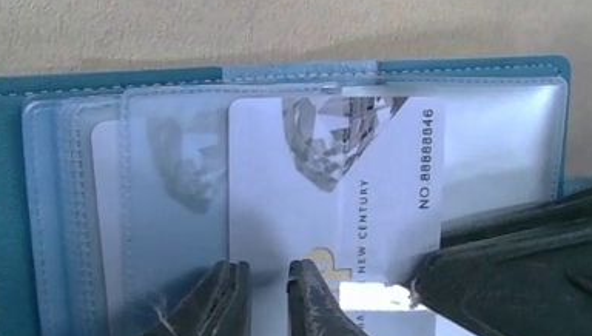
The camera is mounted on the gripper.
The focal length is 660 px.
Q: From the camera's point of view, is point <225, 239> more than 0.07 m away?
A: yes
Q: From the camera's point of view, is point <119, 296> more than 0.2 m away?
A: no
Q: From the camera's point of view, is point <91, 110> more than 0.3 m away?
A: no
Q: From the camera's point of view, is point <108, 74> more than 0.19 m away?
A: no
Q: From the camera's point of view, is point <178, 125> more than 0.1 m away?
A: yes
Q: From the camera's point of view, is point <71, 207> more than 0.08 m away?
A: yes
